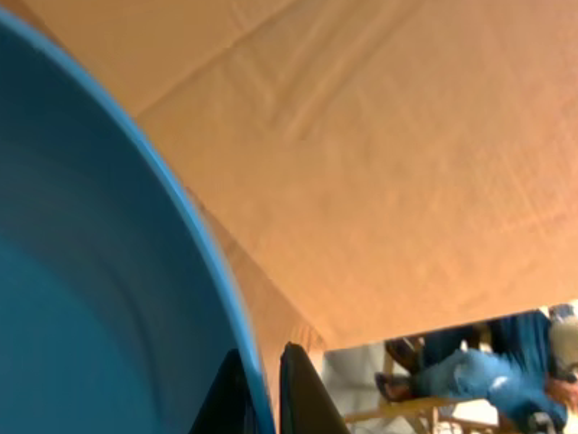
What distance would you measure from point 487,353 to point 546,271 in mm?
1046

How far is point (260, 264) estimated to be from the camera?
0.572 metres

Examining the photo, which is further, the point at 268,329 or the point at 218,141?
the point at 268,329

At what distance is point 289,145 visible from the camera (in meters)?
0.444

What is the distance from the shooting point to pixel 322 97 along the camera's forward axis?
1.323 feet

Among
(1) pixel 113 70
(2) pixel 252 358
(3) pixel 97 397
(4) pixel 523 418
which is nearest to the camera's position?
(2) pixel 252 358

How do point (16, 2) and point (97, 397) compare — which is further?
point (16, 2)

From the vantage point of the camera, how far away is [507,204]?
423mm

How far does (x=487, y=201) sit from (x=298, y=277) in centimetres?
23.5

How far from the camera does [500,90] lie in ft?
1.178

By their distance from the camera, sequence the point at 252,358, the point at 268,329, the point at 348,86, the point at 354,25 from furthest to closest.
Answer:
the point at 268,329
the point at 348,86
the point at 354,25
the point at 252,358

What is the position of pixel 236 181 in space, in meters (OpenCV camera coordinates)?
(-0.056, -0.037, 0.492)

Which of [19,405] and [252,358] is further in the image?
[19,405]

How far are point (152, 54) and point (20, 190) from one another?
1.017ft

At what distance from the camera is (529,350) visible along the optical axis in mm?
1364

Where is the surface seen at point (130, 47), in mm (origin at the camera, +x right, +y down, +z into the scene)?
(-145, -155, 420)

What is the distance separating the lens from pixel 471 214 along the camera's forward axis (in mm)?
441

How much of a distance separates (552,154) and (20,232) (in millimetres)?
382

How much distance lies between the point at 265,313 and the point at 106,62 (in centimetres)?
32.3

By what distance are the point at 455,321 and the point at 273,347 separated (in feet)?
0.698

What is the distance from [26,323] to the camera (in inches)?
5.97

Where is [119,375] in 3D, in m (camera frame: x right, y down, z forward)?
(-0.054, 0.050, 0.147)

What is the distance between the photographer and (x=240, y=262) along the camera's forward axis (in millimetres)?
554
